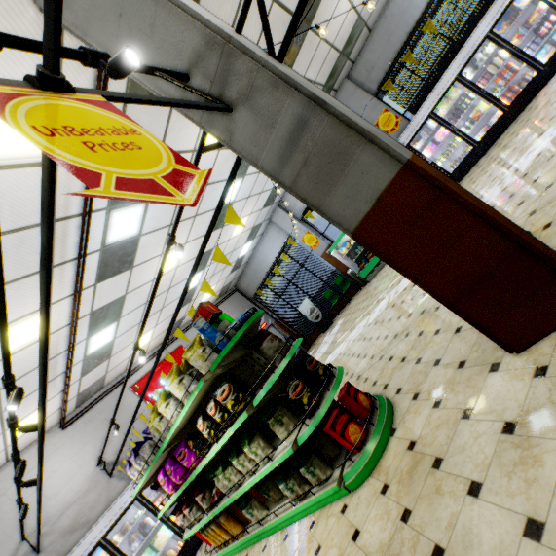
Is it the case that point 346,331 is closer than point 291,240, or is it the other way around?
point 346,331

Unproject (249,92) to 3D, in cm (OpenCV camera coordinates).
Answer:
(-21, -138, 241)

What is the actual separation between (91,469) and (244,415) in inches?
306

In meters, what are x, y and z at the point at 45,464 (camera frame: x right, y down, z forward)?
(-5.94, 4.80, 7.96)

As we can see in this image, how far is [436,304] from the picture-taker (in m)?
4.45

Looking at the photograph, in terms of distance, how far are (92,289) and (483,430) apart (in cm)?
657

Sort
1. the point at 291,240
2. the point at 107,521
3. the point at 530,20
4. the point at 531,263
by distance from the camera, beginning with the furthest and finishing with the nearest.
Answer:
the point at 291,240 → the point at 530,20 → the point at 107,521 → the point at 531,263

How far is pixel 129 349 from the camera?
9.73 metres

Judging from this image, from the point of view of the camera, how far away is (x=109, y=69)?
1.84m

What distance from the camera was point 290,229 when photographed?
13.5 metres

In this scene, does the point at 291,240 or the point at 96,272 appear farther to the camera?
the point at 291,240

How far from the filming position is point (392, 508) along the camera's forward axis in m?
2.36

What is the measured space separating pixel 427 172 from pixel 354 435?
262 cm

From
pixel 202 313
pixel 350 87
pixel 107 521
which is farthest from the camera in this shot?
pixel 350 87

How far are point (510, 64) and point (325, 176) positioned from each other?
30.8 ft

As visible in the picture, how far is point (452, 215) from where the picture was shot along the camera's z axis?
2.14 metres

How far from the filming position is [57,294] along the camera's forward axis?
5475 millimetres

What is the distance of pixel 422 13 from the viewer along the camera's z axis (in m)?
9.23

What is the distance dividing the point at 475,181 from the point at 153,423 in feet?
28.2

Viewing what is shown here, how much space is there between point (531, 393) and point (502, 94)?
10.3 metres

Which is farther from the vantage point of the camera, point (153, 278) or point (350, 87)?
point (350, 87)

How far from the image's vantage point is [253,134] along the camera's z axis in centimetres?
252

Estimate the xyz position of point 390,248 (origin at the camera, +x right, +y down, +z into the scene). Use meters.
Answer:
(0.88, -0.22, 2.40)
